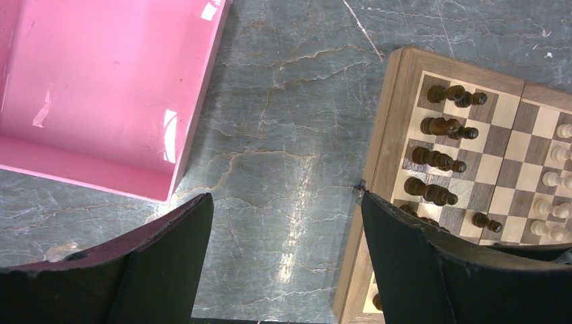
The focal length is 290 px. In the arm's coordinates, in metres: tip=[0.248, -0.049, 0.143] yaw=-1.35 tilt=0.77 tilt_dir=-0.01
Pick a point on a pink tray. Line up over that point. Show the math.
Pink tray: at (108, 60)
Where the gripper would land: (258, 163)
Offset right in the image: about -0.121 m
Offset up in the image: about 0.090 m
Image right, in the arm's axes = (cos(yaw), sin(yaw)) = (cos(-1.35), sin(-1.35)) = (0.219, -0.976)
Image up, in the arm's axes = (-sin(yaw), cos(yaw)) = (0.976, 0.219)
Move = offset right * image right + offset up * image up = -0.121 * (0.219, -0.976) + 0.090 * (0.976, 0.219) = (0.061, 0.138) m
Goal = tip + move = (0.248, -0.049) + (0.061, 0.138) = (0.309, 0.089) m
Distance to move = sqrt(0.061^2 + 0.138^2) = 0.151 m
Lined up before the move (within 0.02 m)? 0.151 >= 0.02, so no
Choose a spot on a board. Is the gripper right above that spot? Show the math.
Board: at (499, 188)
Where the gripper would land: (258, 163)
Offset right in the image: about 0.259 m
Offset up in the image: about -0.033 m
Image right, in the arm's axes = (cos(yaw), sin(yaw)) = (cos(-1.35), sin(-1.35)) = (0.219, -0.976)
Image up, in the arm's axes = (-sin(yaw), cos(yaw)) = (0.976, 0.219)
Move = offset right * image right + offset up * image up = 0.259 * (0.219, -0.976) + (-0.033) * (0.976, 0.219) = (0.025, -0.260) m
Goal = tip + move = (0.248, -0.049) + (0.025, -0.260) = (0.273, -0.309) m
Distance to move = sqrt(0.025^2 + (-0.260)^2) = 0.261 m
Lined up (within 0.02 m)? 0.261 >= 0.02, so no
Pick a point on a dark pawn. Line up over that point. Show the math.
Dark pawn: at (483, 222)
Where the gripper would land: (258, 163)
Offset right in the image: about 0.231 m
Offset up in the image: about -0.064 m
Image right, in the arm's axes = (cos(yaw), sin(yaw)) = (cos(-1.35), sin(-1.35)) = (0.219, -0.976)
Image up, in the arm's axes = (-sin(yaw), cos(yaw)) = (0.976, 0.219)
Move = offset right * image right + offset up * image up = 0.231 * (0.219, -0.976) + (-0.064) * (0.976, 0.219) = (-0.012, -0.239) m
Goal = tip + move = (0.248, -0.049) + (-0.012, -0.239) = (0.236, -0.288) m
Distance to move = sqrt((-0.012)^2 + (-0.239)^2) = 0.239 m
Lined up before the move (within 0.02 m)? 0.239 >= 0.02, so no
